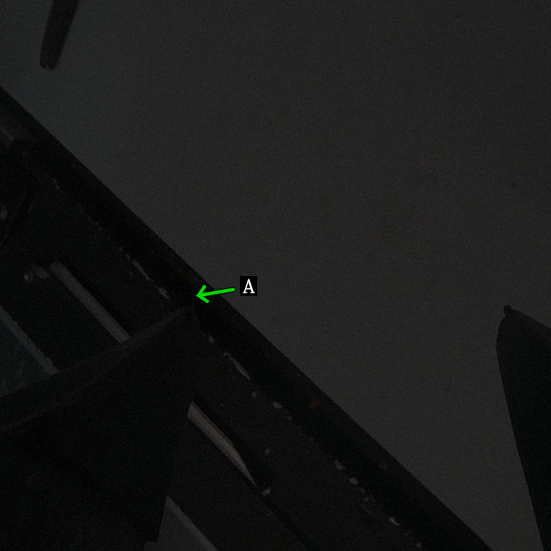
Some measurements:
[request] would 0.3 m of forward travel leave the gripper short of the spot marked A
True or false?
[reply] False.
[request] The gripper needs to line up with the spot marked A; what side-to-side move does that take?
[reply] 0.104 m to the left to line up with the spot marked A.
